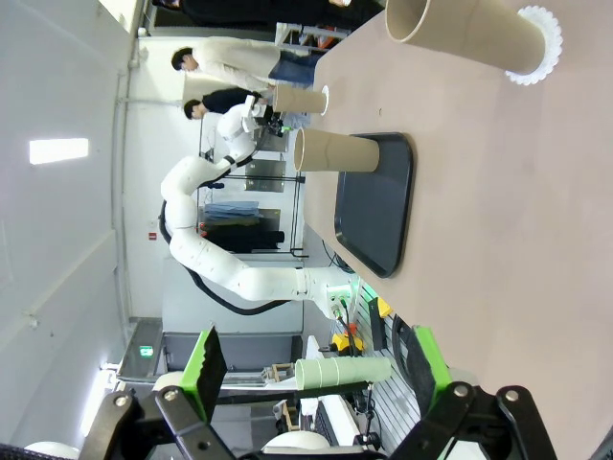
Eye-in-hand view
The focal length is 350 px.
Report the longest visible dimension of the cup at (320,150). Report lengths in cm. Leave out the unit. 16.8
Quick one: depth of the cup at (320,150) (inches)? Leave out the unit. 24.5
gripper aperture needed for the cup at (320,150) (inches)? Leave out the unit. 2.7
